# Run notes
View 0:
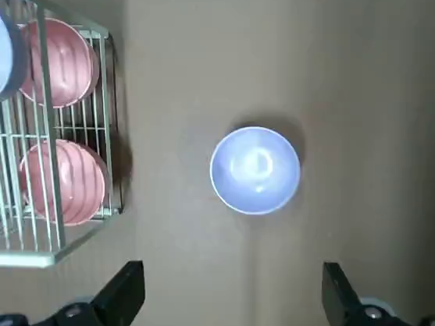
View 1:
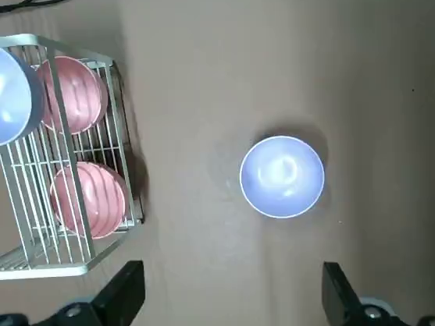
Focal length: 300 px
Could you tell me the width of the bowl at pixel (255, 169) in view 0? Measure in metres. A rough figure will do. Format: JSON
{"answer_m": 0.14}
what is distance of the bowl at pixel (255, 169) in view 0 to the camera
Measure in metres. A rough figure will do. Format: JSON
{"answer_m": 0.51}
